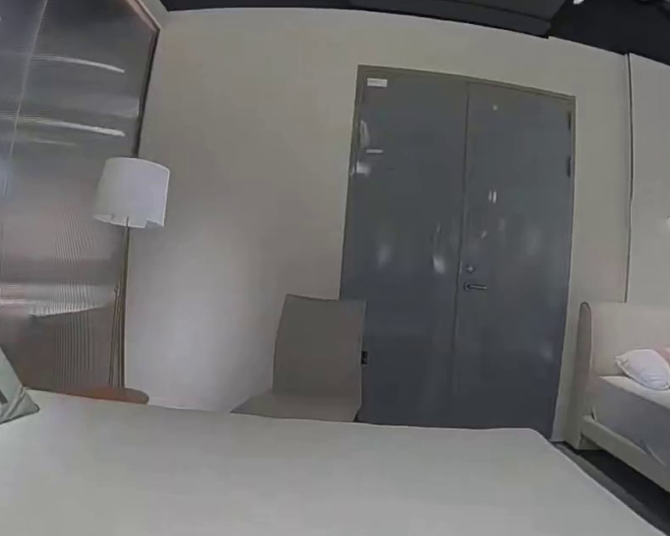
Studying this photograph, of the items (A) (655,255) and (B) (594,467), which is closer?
(B) (594,467)

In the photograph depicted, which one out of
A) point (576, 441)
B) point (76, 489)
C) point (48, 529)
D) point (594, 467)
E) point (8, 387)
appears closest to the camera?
point (48, 529)

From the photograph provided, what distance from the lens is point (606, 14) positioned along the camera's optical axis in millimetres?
2966

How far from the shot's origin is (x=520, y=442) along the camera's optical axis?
1.163m

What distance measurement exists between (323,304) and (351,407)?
482mm

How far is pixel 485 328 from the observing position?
113.52 inches

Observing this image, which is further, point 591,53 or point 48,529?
point 591,53

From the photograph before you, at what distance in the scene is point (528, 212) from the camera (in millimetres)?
2908

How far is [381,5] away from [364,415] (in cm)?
264.6

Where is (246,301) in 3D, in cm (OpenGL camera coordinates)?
(-53.4, -19.4, -288.9)

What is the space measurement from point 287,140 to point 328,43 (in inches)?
28.39

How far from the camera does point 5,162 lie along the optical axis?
175.6cm

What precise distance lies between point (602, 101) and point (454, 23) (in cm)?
113.8

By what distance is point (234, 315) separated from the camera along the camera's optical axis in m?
2.881

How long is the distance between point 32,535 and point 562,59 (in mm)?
3634

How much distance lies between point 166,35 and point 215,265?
1666 mm

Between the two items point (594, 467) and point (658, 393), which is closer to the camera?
point (658, 393)

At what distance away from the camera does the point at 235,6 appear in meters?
3.036

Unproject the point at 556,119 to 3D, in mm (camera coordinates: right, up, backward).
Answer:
(1431, 1028, -2934)

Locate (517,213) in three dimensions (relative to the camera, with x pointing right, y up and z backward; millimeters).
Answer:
(1136, 365, -2910)

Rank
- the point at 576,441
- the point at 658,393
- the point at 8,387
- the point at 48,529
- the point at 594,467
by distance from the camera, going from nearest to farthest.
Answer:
the point at 48,529
the point at 8,387
the point at 658,393
the point at 594,467
the point at 576,441

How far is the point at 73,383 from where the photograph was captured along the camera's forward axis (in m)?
2.336

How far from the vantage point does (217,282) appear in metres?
2.895
